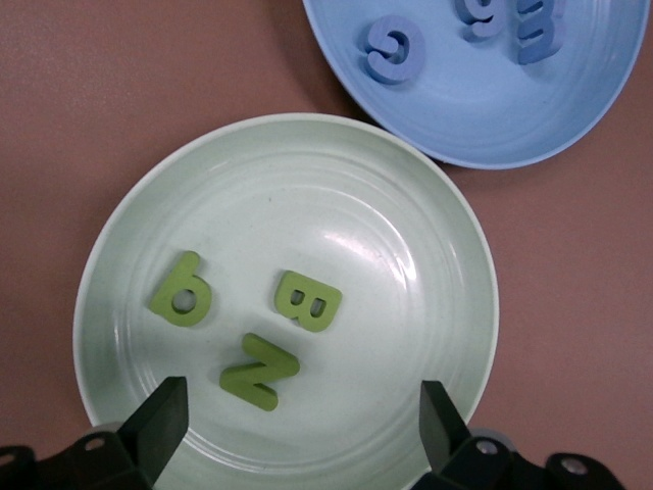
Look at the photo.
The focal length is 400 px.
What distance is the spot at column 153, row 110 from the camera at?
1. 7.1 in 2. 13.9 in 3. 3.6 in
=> 1
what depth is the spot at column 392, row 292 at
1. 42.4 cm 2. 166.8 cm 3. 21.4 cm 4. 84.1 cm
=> 3
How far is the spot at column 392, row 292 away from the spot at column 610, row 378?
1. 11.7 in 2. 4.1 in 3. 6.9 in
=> 3
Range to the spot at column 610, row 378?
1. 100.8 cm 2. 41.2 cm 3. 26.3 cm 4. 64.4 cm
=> 3
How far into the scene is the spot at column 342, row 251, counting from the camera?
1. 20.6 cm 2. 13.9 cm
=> 1
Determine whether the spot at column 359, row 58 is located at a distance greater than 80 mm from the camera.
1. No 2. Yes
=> 2
